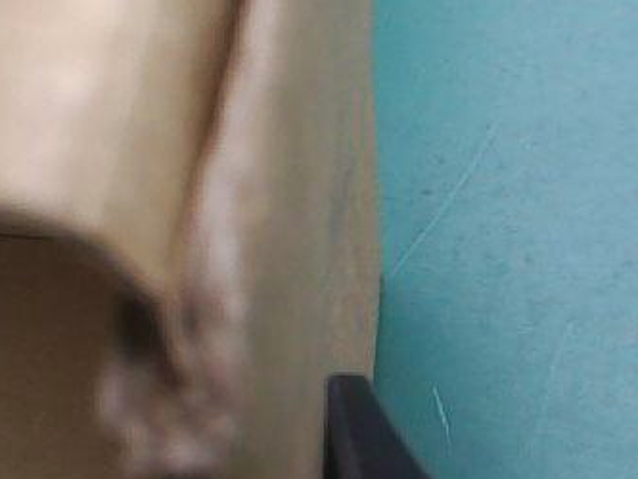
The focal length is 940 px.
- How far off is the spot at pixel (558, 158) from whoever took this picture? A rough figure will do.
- Around 0.24 m
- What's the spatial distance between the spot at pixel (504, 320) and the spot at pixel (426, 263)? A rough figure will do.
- Around 0.02 m
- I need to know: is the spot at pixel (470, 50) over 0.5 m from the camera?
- Nope
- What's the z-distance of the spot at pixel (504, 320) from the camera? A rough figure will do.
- Around 0.23 m
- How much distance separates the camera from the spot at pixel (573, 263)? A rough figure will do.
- Around 0.23 m
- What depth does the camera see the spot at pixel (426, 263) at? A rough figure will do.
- Around 0.24 m
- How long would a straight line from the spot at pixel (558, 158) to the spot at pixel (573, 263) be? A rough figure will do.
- Around 0.03 m
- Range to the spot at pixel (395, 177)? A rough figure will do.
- Around 0.24 m
